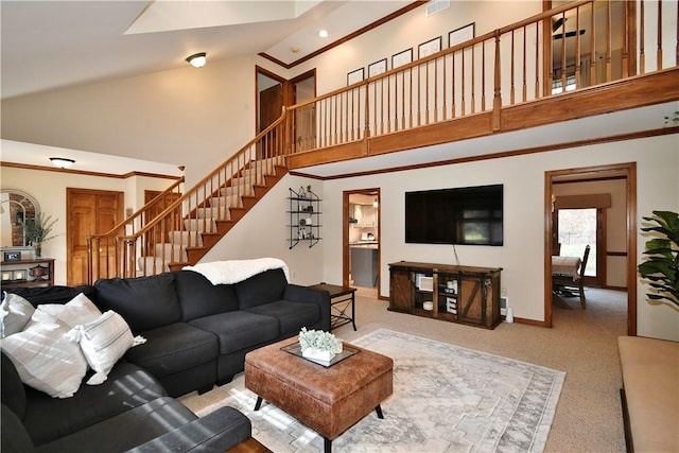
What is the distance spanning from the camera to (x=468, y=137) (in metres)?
3.83

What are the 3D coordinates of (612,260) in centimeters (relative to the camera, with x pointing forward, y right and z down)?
(705, 602, 75)

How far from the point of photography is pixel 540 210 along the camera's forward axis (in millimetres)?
4379

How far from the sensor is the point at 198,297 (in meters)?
3.12

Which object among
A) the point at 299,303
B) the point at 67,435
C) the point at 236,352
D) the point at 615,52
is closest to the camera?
the point at 67,435

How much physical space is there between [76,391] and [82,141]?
3.82 meters

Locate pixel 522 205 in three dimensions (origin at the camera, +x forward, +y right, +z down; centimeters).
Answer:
(453, 259, -30)

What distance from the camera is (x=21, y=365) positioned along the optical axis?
5.15 ft

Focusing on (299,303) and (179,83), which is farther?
(179,83)

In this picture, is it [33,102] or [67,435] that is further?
[33,102]

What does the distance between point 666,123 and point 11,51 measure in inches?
228

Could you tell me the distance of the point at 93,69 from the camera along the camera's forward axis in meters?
3.63

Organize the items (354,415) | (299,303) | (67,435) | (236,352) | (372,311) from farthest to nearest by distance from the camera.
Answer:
1. (372,311)
2. (299,303)
3. (236,352)
4. (354,415)
5. (67,435)

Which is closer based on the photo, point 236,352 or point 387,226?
point 236,352

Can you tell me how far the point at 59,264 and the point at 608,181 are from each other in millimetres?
11298

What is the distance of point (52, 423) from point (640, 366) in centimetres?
332

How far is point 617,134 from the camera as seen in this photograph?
3.78 m

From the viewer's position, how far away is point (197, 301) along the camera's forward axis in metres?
3.09

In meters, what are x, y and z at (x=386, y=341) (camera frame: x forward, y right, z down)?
(3.78, 0.56, 1.35)

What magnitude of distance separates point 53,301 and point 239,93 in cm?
516

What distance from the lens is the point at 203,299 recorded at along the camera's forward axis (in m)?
3.13

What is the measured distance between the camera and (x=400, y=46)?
579 cm

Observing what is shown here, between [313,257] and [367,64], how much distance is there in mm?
3985
